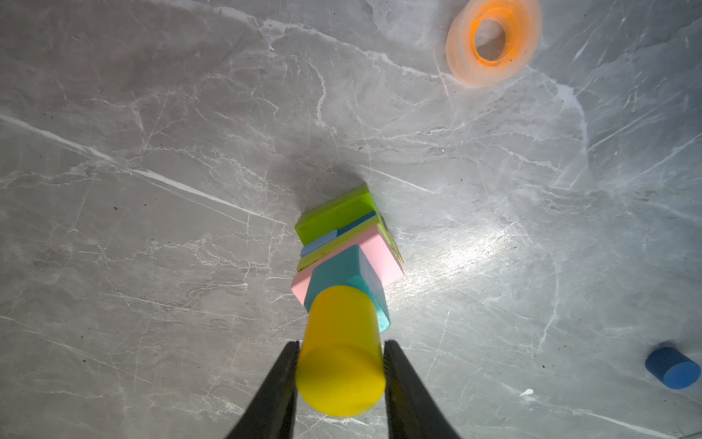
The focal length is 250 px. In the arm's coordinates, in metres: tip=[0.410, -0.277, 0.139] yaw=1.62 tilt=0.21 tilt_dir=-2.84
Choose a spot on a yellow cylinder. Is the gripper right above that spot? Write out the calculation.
Yellow cylinder: pixel (340, 375)
Where the gripper would land: (339, 357)
Gap right in the picture ≈ 0.000 m
Gap up in the picture ≈ 0.006 m (measured parallel to the ground, though from here the point appears below the landing spot)
Picture right, in the arm's axes = (cos(yaw), sin(yaw)) = (cos(1.62), sin(1.62)) = (-0.049, 0.999)
Picture up, in the arm's axes = (-sin(yaw), cos(yaw)) = (-0.999, -0.049)
Move = gap right × picture right + gap up × picture up = 0.000 × (-0.049, 0.999) + 0.006 × (-0.999, -0.049) = (-0.006, 0.000) m
Goal = tip + move = (0.410, -0.277) + (-0.006, 0.000) = (0.404, -0.277) m
Length of the move = √((-0.006)² + 0.000²) = 0.006 m
Lined up (within 0.02 m)? 0.006 < 0.02, so yes
